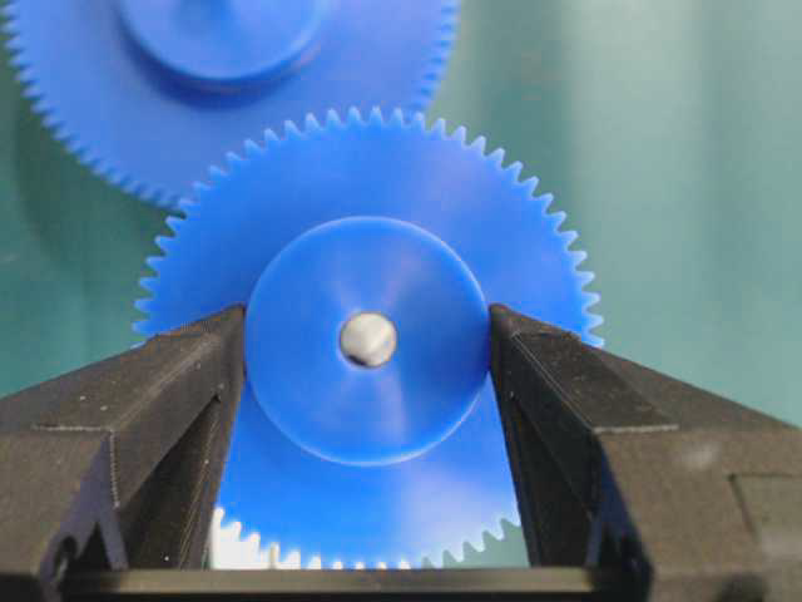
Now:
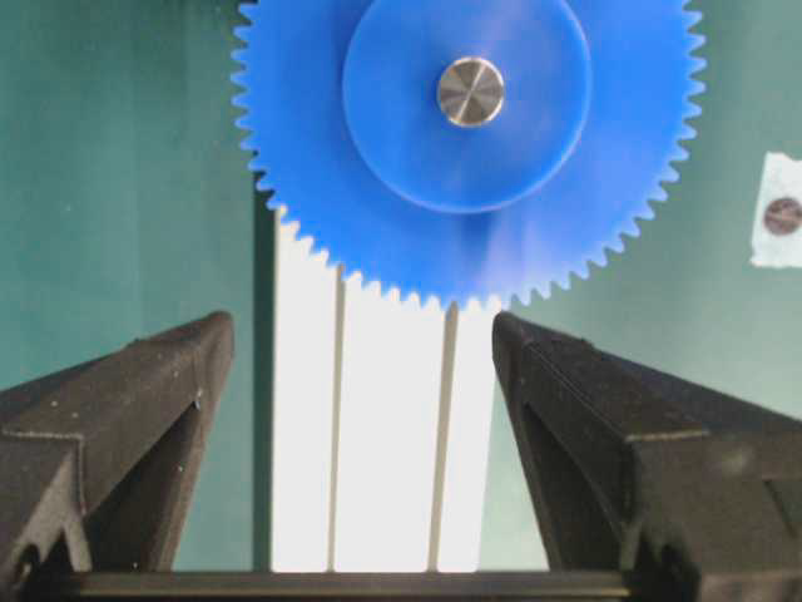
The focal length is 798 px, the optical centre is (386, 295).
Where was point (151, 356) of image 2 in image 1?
on the gripper
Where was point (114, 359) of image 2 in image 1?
on the gripper
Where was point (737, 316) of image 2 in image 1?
hidden
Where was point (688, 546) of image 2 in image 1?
on the gripper
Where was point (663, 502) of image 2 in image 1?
on the gripper
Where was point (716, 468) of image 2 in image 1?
on the gripper
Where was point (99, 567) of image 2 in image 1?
on the gripper
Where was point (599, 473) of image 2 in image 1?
on the gripper
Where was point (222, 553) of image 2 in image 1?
out of view
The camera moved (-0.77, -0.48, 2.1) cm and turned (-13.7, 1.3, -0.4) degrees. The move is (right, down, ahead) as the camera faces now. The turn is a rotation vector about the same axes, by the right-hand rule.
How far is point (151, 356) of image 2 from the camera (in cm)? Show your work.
Match in image 1: it moves with the camera, so can't triangulate
Estimated depth ≈ 12.9 cm
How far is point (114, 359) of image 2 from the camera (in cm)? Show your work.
Match in image 1: it moves with the camera, so can't triangulate
Estimated depth ≈ 12.7 cm
